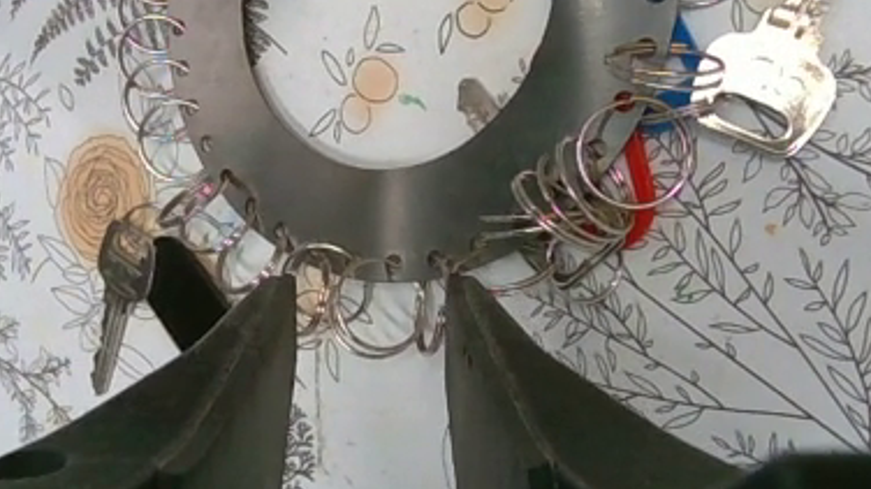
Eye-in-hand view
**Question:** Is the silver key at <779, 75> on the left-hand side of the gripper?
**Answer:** No.

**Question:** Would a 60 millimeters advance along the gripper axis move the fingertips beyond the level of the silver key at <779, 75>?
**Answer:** Yes.

